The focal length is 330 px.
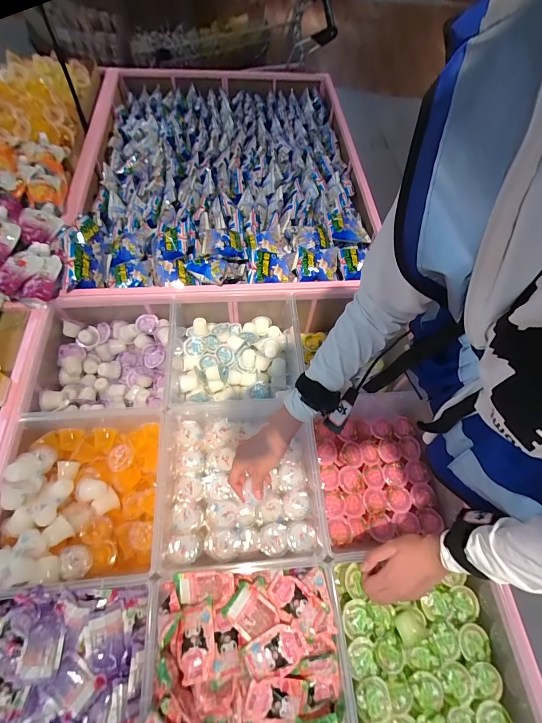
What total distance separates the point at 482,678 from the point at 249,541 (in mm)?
382

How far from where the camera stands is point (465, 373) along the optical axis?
0.44 m

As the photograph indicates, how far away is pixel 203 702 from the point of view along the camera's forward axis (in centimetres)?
39.3

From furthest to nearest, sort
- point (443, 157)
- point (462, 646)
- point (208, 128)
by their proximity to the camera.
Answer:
point (208, 128), point (462, 646), point (443, 157)

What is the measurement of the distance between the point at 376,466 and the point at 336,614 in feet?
0.87

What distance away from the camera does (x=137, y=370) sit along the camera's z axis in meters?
0.69

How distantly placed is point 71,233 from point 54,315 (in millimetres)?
193

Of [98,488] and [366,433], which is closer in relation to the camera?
[98,488]

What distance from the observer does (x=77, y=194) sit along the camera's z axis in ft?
4.25

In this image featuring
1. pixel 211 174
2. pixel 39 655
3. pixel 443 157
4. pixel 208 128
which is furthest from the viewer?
pixel 208 128

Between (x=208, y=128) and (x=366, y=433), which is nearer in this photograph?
(x=366, y=433)

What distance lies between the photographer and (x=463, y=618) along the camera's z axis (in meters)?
0.51

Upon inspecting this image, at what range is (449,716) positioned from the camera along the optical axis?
457 mm

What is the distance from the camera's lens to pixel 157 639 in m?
0.42

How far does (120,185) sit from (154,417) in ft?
2.45

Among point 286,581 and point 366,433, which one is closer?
point 286,581

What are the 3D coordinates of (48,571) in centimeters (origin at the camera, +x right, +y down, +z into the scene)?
(-32.1, 30.2, 47.6)

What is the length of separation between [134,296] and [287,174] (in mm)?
650

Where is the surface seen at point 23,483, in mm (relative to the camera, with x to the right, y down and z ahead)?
(-390, 192, 522)

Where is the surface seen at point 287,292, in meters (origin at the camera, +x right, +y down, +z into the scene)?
(0.037, -0.151, 0.726)

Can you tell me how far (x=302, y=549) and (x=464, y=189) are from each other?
0.51 metres

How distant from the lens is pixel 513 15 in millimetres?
166

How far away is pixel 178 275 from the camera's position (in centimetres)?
76.8
